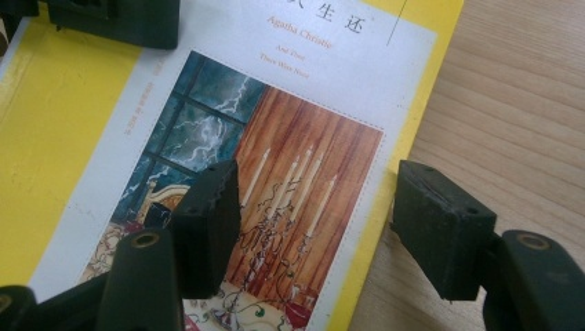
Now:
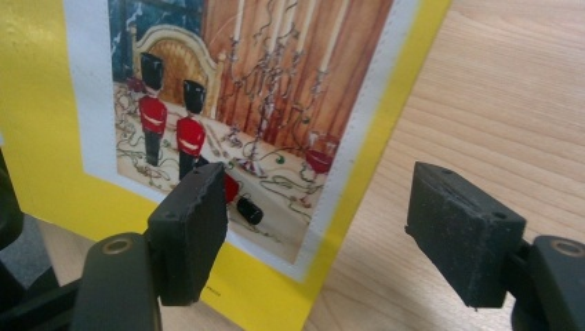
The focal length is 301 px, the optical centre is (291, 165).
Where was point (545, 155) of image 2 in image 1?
[504, 85]
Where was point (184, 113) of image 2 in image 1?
moved
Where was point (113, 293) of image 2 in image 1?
on the gripper
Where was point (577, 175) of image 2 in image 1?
[532, 107]
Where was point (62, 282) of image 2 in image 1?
out of view
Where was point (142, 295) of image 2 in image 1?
on the gripper
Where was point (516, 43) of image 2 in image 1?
out of view
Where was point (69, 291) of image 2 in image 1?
on the gripper
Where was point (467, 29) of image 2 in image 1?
out of view
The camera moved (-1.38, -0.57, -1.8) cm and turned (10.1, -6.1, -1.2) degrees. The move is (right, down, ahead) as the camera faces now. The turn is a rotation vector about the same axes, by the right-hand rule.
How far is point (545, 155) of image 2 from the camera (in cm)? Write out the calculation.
In image 1: (504, 85)
Lens distortion: small
With the camera's turn undone = (504, 85) rotated by (-10.1, 6.1, 1.2) degrees = (550, 140)
Disparity in y = 140 - 155 = -15 px
Pixels from centre = 140 - 165 = -25 px
Depth = (focal length * move down - pixels from centre * move ahead) / disparity = (301 * (-0.57) - (-25) * (-1.8)) / (-15) = (-171.57 - 45) / (-15) = -216.57 / (-15) = 14.4 cm
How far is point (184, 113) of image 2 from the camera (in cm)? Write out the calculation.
In image 1: it moved, so can't triangulate
Depth: about 11.6 cm
